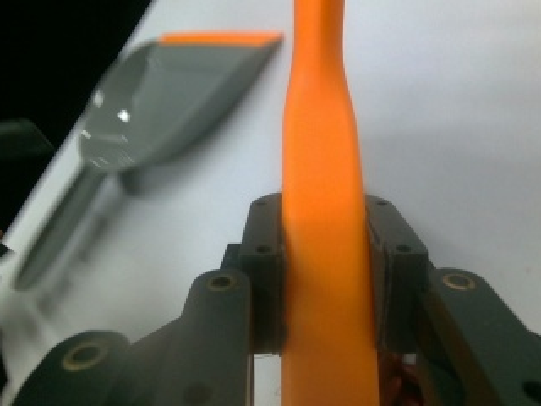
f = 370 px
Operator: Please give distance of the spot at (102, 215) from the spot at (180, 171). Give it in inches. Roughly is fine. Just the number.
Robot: 4
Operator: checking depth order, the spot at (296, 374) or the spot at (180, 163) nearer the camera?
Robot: spot at (296, 374)
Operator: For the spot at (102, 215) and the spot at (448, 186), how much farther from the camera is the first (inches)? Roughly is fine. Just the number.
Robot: 7
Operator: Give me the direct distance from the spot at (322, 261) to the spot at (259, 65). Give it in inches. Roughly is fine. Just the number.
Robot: 8
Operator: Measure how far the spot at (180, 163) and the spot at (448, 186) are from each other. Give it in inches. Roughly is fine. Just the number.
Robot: 8
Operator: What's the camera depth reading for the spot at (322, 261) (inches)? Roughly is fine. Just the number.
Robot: 3
